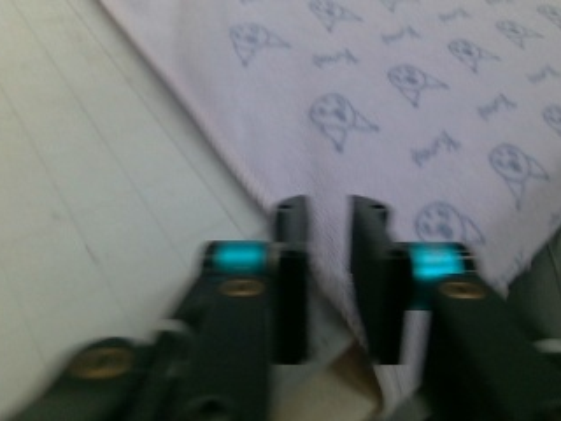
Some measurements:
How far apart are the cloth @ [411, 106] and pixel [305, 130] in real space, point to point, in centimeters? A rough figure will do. It's about 6 centimeters.
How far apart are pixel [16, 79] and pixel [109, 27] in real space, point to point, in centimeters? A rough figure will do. It's about 5 centimeters.
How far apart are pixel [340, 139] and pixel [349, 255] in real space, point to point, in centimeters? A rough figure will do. It's about 6 centimeters.
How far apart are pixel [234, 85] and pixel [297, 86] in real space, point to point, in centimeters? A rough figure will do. It's about 3 centimeters.
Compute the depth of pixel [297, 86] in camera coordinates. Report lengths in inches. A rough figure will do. I'd estimate 6 inches.
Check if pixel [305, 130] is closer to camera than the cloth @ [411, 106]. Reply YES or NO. YES
